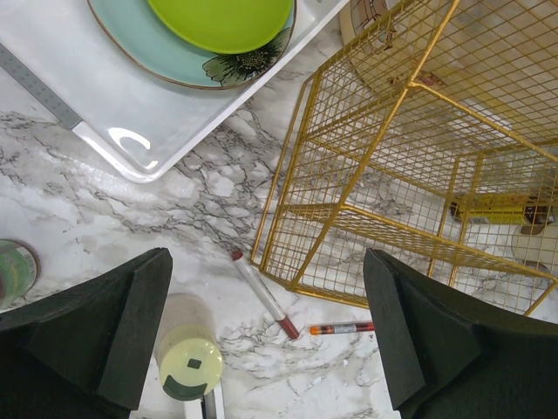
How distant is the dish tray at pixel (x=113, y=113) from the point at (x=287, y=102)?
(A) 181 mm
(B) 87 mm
A
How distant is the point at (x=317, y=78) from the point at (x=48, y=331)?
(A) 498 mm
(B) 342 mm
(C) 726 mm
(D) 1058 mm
B
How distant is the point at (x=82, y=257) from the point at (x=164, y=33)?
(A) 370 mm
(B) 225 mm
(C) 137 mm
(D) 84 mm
B
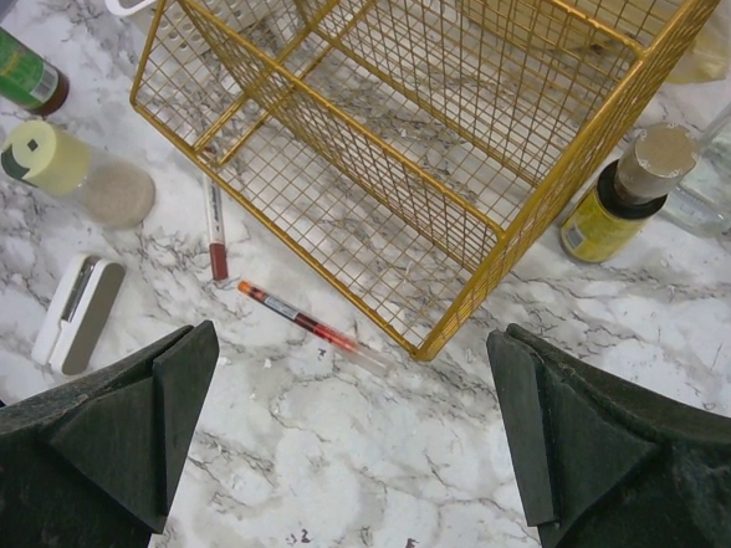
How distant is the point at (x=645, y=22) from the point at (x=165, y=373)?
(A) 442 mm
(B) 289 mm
B
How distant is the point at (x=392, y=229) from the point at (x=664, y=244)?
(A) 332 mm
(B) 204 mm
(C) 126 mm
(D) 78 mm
B
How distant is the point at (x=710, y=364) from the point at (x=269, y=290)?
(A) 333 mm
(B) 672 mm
A
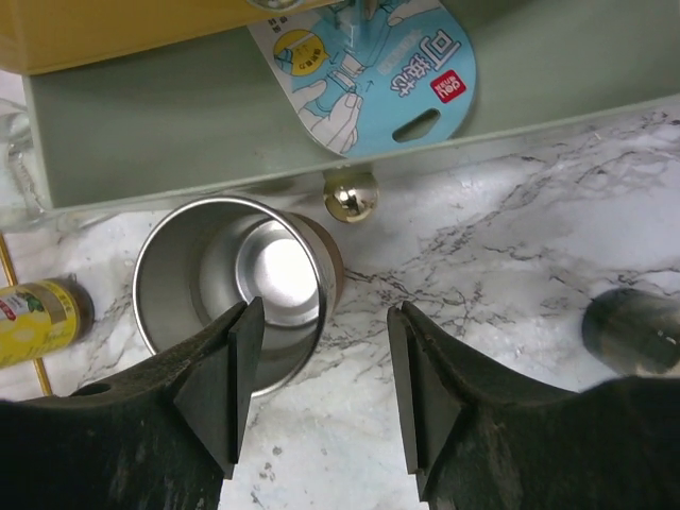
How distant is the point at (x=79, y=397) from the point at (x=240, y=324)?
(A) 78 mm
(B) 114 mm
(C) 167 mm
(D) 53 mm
D
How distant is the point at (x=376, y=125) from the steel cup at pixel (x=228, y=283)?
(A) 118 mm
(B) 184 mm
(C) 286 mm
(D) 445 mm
A
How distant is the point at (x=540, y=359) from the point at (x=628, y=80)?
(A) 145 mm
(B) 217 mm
A
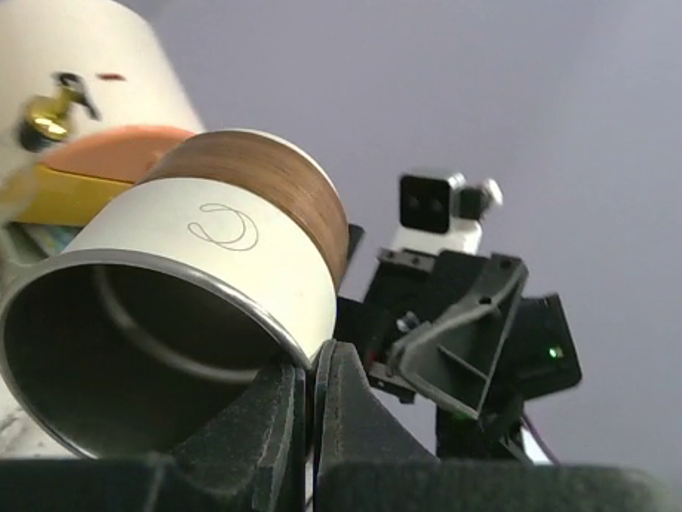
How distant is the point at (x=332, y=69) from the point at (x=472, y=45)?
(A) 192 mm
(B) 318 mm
A
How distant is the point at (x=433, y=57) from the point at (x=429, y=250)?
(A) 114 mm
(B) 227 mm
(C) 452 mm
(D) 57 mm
C
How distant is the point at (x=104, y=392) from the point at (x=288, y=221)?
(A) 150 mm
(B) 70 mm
B
